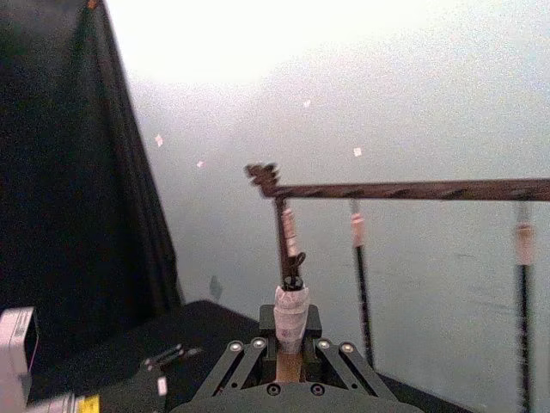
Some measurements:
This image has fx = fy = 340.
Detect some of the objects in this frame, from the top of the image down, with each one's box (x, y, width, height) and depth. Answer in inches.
black curtain: [0, 0, 181, 371]; 36.0 in
black hanging brush: [351, 200, 23, 168]; 11.6 in

